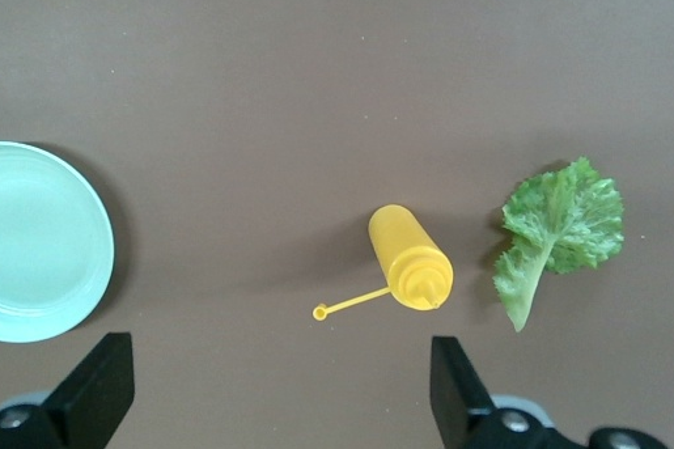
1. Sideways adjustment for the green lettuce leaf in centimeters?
24 cm right to line up with the green lettuce leaf.
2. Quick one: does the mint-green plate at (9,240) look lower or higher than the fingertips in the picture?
The mint-green plate at (9,240) is higher in the picture.
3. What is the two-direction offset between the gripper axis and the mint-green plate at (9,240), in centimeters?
To center the mint-green plate at (9,240) on the tool axis, the gripper moves 29 cm left and 6 cm down.
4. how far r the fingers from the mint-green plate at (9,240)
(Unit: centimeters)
45 cm in a straight line.
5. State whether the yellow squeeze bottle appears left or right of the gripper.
It's right for the yellow squeeze bottle.
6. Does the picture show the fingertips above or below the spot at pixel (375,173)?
The fingertips appear below the spot at pixel (375,173) in the picture.
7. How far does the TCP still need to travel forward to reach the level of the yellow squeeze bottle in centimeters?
20 cm forward.
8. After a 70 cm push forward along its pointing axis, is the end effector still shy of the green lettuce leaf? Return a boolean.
false
